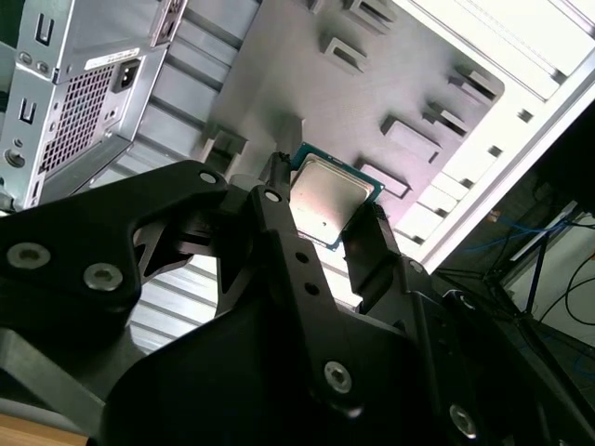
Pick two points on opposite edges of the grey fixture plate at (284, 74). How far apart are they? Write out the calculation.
Real size ≈ 21.5 cm
Edges: (241, 52), (453, 152)
Size in pixels = √((453 - 241)² + (152 - 52)²) = 234 px
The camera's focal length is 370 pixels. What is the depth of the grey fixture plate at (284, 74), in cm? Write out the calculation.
Distance = focal length · real size / size in pixels = 370 · 21.5 / 234 = 34.0 cm
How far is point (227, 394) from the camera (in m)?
0.061
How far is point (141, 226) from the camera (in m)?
0.085
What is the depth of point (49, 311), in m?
0.062
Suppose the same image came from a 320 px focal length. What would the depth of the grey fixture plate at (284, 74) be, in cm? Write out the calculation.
Distance = focal length · real size / size in pixels = 320 · 21.5 / 234 = 29.4 cm
